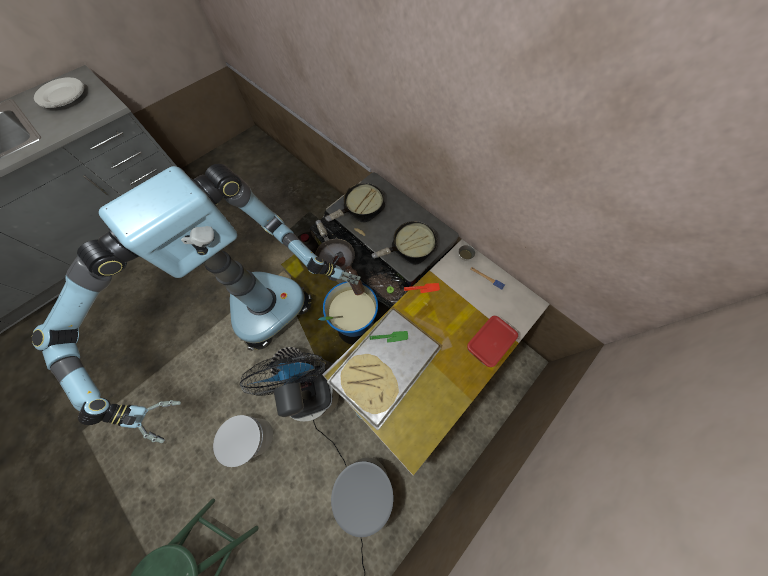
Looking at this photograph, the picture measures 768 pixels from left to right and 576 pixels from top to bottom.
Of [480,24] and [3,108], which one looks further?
[3,108]

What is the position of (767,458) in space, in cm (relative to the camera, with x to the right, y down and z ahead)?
(73.3, 32.6, 54.4)

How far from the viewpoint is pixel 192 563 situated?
3.989 feet

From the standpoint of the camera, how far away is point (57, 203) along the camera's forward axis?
1807 mm

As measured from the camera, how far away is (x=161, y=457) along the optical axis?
5.789 feet

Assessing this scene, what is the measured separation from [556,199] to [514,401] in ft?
4.407

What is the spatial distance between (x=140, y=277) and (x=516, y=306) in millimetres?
2767

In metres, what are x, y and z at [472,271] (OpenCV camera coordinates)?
(0.510, -0.095, 1.642)

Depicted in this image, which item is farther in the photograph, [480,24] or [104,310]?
[104,310]

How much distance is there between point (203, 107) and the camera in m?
2.553

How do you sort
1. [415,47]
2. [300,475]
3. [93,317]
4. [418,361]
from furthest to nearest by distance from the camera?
[93,317], [300,475], [418,361], [415,47]

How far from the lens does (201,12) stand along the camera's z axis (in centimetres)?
214.6

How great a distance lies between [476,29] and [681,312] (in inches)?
49.08

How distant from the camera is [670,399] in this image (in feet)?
2.772

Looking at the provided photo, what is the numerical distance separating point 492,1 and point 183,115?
2.719 m

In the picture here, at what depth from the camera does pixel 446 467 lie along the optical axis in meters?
1.730

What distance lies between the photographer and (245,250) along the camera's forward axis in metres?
2.366

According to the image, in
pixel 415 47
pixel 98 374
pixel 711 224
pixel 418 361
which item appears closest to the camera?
pixel 711 224

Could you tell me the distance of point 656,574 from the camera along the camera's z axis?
1.817 feet

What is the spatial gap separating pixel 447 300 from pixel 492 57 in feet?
3.421

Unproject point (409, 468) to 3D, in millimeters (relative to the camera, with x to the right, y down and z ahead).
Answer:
(112, 793, 1252)

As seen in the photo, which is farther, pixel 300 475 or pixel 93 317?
pixel 93 317

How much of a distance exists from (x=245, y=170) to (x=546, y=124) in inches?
103.85
